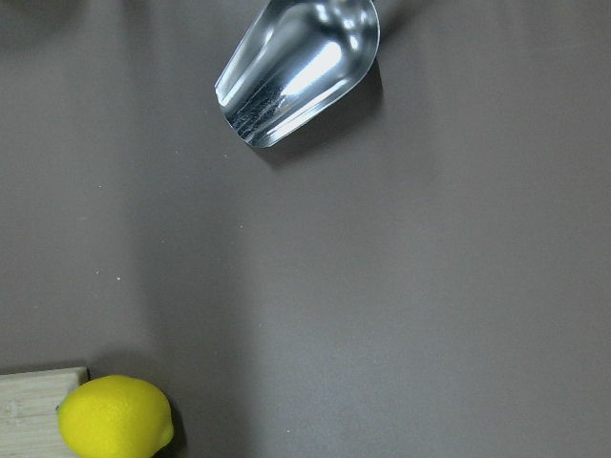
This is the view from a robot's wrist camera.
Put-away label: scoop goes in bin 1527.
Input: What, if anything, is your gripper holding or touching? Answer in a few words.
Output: Nothing that can be seen.
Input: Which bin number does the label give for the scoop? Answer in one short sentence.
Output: The scoop goes in bin 1527.
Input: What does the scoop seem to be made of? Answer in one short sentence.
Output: The scoop seems to be made of shiny metal.
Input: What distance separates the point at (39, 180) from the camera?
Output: 15.7 in
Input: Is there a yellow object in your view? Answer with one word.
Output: Yes
